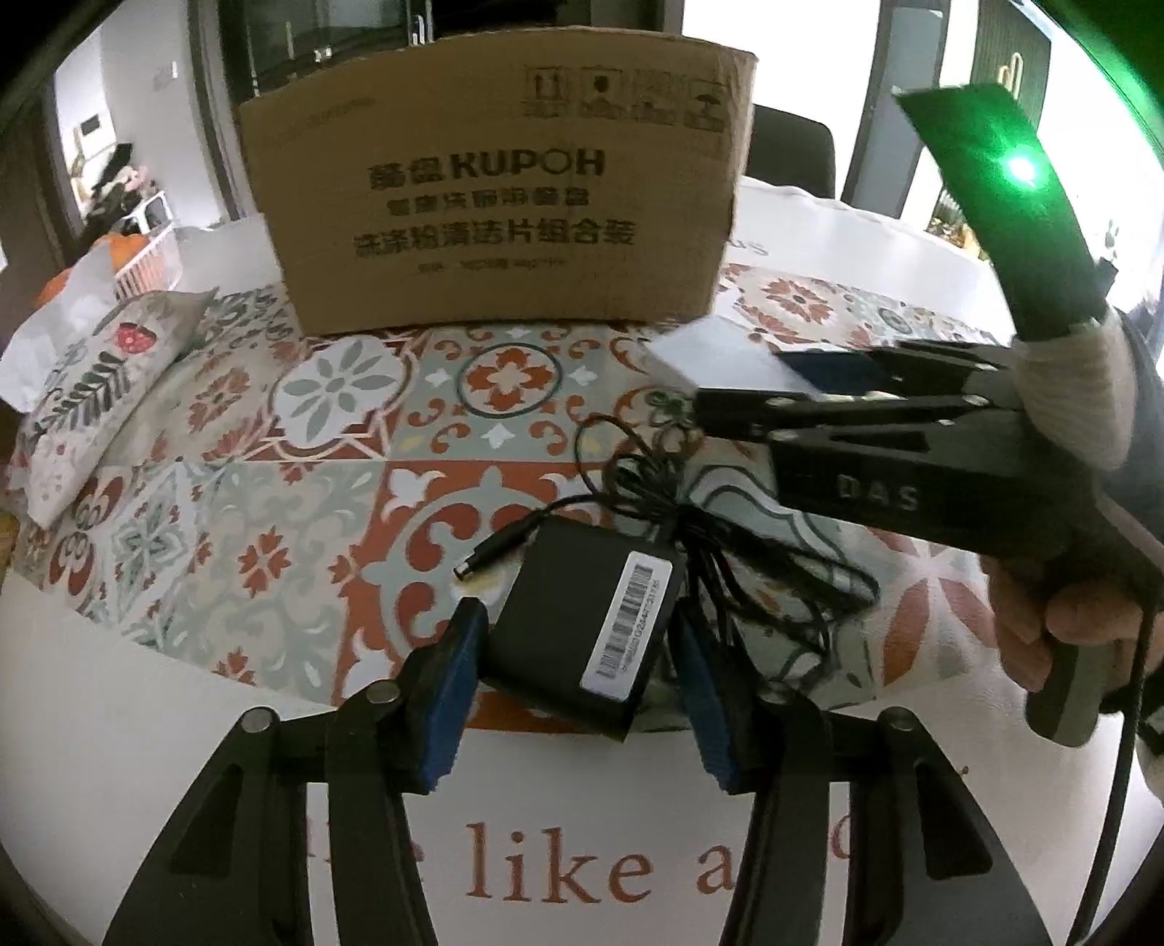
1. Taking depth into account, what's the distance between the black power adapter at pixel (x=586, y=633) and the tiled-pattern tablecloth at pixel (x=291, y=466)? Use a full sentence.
The black power adapter and the tiled-pattern tablecloth sit about 0.153m from each other.
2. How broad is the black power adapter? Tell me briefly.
The black power adapter measures 0.041m across.
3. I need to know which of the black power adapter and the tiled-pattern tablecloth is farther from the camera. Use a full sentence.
Of the two, the black power adapter and the tiled-pattern tablecloth, the farther is the tiled-pattern tablecloth.
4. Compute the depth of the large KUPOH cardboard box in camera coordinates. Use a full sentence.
The large KUPOH cardboard box appears at a camera distance of 0.161m.
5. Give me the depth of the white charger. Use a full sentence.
The camera sees the white charger at a depth of 0.176m.
